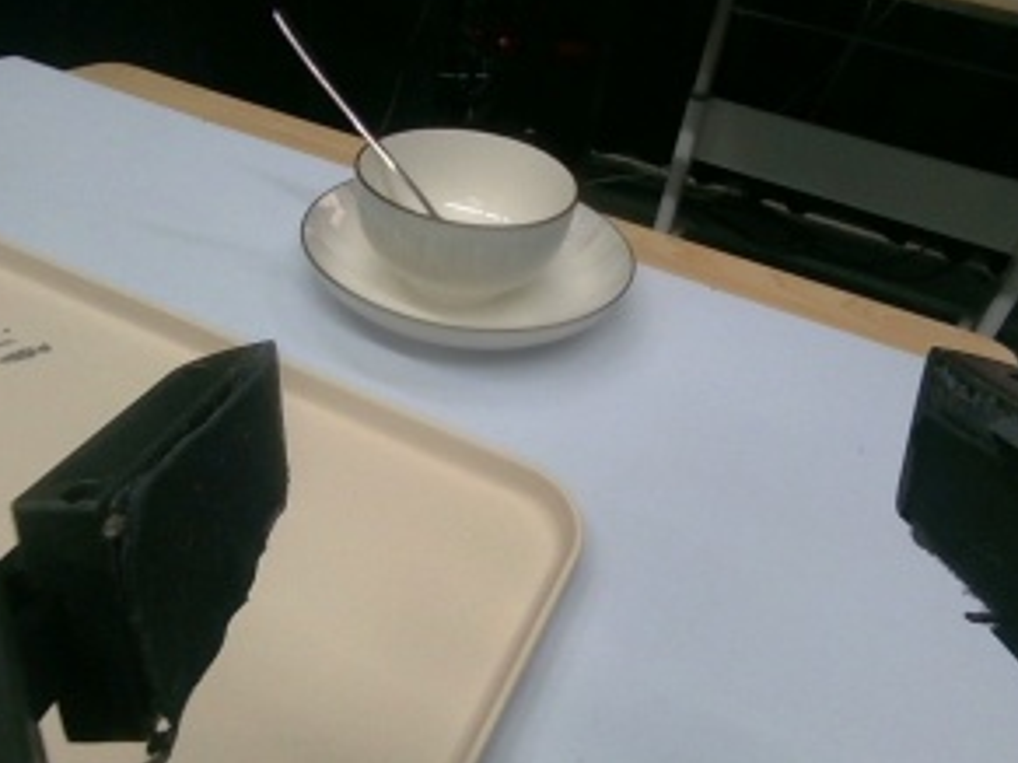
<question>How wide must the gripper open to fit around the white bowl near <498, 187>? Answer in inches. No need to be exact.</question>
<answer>My estimate is 4 inches.</answer>
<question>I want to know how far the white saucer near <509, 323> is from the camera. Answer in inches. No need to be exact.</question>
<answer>The camera is 15 inches from the white saucer near <509, 323>.</answer>
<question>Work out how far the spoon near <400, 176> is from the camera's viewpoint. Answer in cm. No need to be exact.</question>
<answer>Roughly 41 centimetres.</answer>
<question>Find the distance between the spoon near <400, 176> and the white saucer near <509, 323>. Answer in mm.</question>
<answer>Roughly 100 millimetres.</answer>
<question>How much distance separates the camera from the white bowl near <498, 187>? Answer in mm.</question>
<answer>It's 425 millimetres away.</answer>
